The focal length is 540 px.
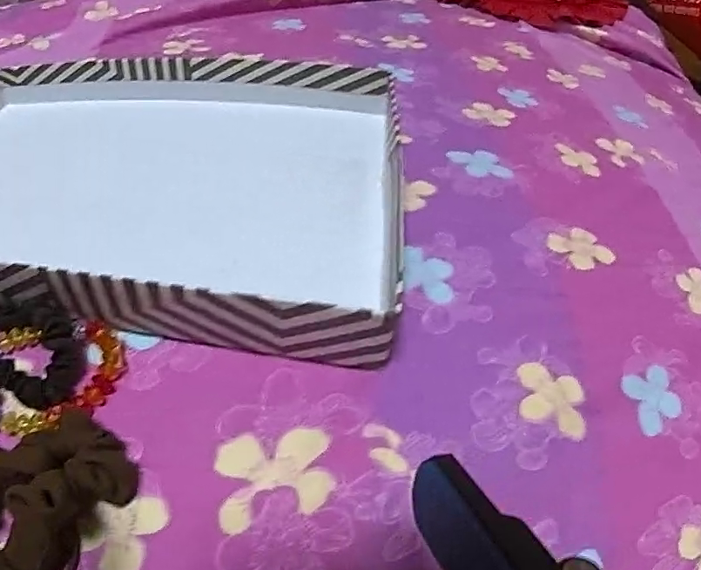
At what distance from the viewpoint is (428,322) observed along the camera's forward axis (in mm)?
242

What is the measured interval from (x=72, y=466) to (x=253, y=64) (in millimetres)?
294

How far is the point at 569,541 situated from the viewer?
175mm

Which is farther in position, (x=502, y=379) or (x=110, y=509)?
(x=502, y=379)

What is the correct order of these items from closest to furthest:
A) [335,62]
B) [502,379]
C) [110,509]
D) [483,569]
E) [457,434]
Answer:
[483,569], [110,509], [457,434], [502,379], [335,62]

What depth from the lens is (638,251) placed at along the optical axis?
0.302 metres

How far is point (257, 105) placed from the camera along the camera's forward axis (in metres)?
0.367

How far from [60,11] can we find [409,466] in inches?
27.72

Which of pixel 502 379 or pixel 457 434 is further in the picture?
pixel 502 379

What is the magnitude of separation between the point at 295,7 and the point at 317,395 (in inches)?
19.74

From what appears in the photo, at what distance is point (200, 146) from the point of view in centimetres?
32.6

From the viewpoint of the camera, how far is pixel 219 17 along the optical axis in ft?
1.696

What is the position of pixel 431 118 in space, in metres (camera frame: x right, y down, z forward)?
(0.065, -0.122, 0.383)

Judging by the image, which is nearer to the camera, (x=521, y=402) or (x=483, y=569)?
(x=483, y=569)

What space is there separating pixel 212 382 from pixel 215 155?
0.551 ft

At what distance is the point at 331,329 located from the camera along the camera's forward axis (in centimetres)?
20.1

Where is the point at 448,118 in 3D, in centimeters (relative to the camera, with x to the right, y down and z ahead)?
(7.9, -12.3, 38.6)

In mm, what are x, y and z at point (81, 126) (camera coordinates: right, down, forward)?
(-189, -119, 340)

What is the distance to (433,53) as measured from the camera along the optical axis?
1.589 feet

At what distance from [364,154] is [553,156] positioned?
0.148 metres

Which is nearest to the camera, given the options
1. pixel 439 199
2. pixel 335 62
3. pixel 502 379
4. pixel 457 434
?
pixel 457 434

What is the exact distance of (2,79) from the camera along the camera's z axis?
1.145 ft

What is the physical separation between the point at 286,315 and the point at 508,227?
16.0cm
